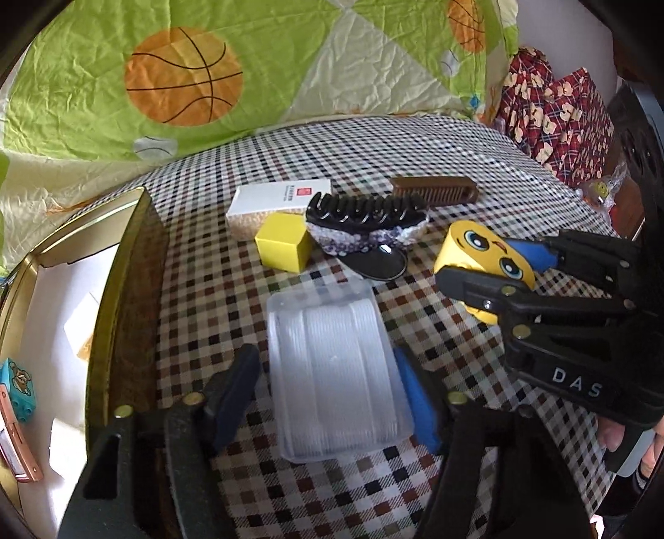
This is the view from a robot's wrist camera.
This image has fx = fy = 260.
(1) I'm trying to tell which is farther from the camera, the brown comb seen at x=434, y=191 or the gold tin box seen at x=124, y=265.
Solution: brown comb
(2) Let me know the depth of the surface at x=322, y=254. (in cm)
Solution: 16.8
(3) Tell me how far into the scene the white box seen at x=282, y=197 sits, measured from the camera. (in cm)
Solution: 17.1
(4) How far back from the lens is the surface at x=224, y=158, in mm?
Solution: 282
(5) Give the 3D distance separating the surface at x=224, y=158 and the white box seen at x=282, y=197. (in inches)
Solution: 7.1
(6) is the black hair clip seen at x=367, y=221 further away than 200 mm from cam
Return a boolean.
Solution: false
